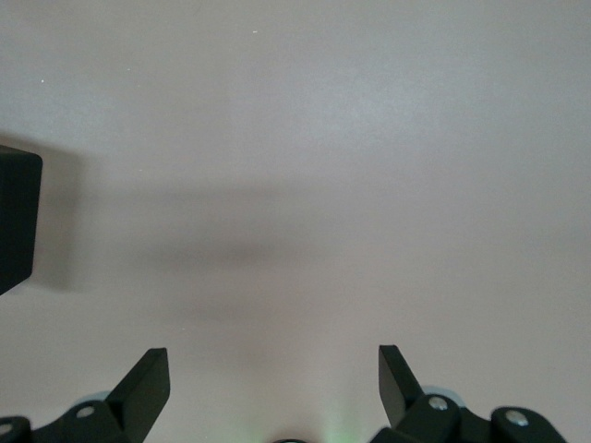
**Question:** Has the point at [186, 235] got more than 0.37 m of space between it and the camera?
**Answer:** yes

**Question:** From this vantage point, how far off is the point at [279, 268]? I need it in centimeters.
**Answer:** 61.7 cm

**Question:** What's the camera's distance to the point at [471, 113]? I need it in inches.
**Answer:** 21.7 in

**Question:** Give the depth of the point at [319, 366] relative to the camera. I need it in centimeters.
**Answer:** 65.7 cm

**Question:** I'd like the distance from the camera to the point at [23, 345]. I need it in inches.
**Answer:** 25.9 in

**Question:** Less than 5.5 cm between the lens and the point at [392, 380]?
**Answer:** no

